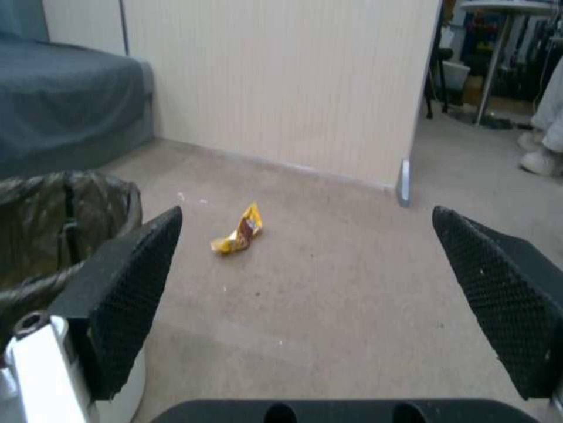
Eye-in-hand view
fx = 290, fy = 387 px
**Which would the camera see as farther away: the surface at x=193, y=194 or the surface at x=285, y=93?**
The surface at x=285, y=93, it's more distant.

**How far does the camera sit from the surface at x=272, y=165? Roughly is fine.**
The camera is 1.3 meters from the surface at x=272, y=165.

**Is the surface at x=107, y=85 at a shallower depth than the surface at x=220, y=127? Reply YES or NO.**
YES.

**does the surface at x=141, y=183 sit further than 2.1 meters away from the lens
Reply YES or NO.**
NO.

